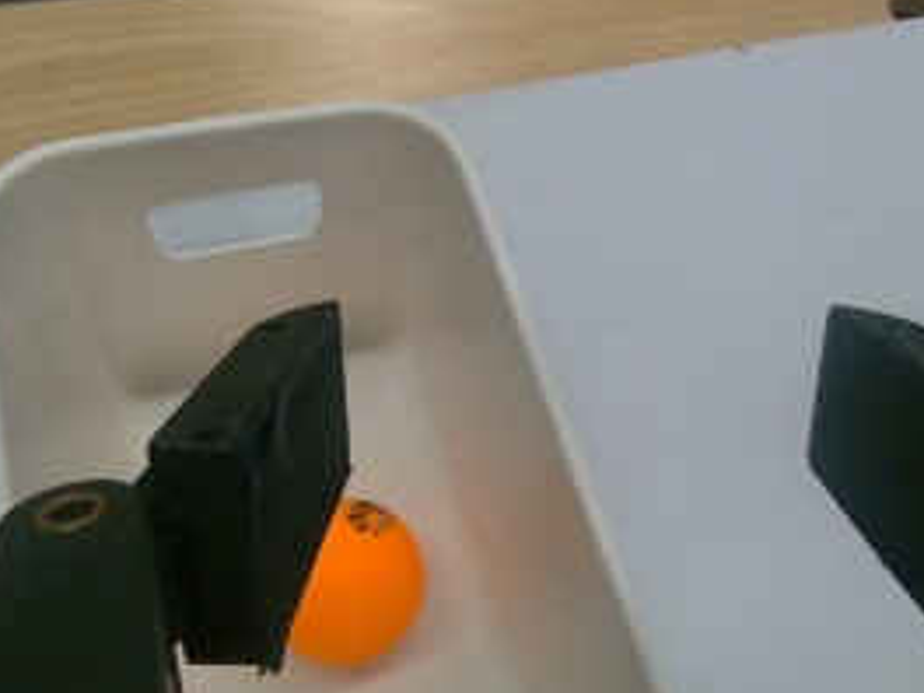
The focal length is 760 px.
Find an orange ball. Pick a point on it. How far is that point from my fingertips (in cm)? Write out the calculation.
Where the fingertips would meet: pixel (569, 397), depth ≈ 11.4 cm
Orange ball: pixel (365, 582), depth ≈ 19.7 cm
Ahead = object depth − fingertip depth = 19.7 − 11.4 = 8.3 cm
Right of the fingertips ≈ -4.6 cm
Down from the fingertips ≈ 5.4 cm
Total distance = √(ahead² + right² + down²) = √(8.3² + (-4.6)² + 5.4²) = 10.9 cm
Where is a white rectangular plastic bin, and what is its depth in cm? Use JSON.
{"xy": [512, 684], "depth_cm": 21.1}
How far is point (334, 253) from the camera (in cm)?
20.7
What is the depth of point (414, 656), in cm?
21.3
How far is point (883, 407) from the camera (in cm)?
8.9
